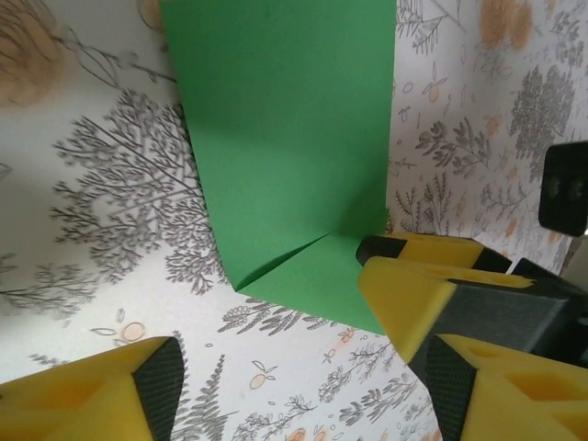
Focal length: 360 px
Prompt: Find the distance between the paper @ column 285, row 138 and the camera. Report lengths in m. A rough figure will do. Format: JSON
Response: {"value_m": 0.14}

Prompt: Which sits in front relative to the camera, the point at column 261, row 412 or the point at column 269, row 202? Format: JSON
Response: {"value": "point at column 269, row 202"}

Prompt: Tell me how far into the scene the point at column 54, row 276 sits, measured from the camera. Report lengths in m. A rough figure will do. Format: JSON
Response: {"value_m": 0.10}

Prompt: Could you check if the point at column 52, row 70 is closer to the camera than 0.05 metres? Format: JSON
Response: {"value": false}

Prompt: Estimate the camera's range to the point at column 449, row 167. Report lengths in m. A rough figure will do. Format: JSON
Response: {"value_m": 0.23}

